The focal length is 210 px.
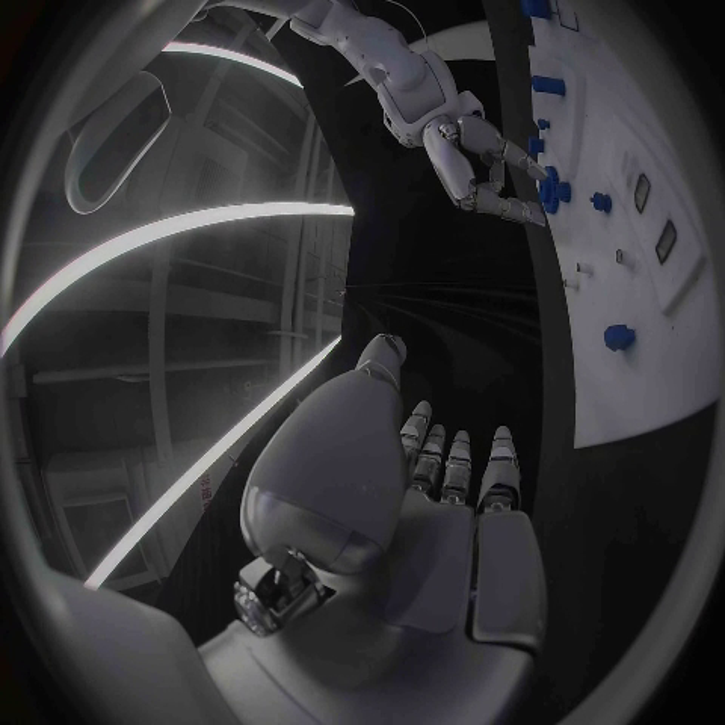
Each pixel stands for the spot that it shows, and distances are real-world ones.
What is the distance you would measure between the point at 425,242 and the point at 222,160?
212.8 centimetres

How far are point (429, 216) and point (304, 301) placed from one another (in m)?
1.515

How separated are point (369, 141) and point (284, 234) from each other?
149.5 centimetres

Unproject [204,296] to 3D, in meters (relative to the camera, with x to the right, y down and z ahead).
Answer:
(-1.497, -0.498, 1.550)

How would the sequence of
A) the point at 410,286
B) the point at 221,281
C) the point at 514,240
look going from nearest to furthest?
the point at 514,240 < the point at 410,286 < the point at 221,281

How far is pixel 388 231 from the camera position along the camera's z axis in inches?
49.59

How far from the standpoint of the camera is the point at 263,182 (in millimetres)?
1840

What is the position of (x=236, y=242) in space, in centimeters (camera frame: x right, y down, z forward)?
(-132.6, -99.5, 175.0)

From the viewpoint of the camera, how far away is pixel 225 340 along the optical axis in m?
1.791

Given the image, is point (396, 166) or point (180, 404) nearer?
point (396, 166)

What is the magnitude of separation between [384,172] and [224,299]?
1.671 metres

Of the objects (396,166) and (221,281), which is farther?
(221,281)

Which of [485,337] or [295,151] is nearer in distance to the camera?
[485,337]

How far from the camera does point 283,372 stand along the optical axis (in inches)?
81.98

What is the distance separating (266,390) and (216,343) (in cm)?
68.2

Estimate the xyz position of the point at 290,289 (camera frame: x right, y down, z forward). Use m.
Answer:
(-0.807, -0.641, 2.100)

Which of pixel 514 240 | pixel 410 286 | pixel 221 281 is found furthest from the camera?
pixel 221 281

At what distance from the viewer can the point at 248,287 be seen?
6.264ft

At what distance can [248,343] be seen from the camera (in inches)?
77.54

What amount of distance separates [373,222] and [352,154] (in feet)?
1.349

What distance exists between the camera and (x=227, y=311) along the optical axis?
5.692ft

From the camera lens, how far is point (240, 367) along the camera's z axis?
1.938 meters

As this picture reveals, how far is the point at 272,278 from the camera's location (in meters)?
2.098
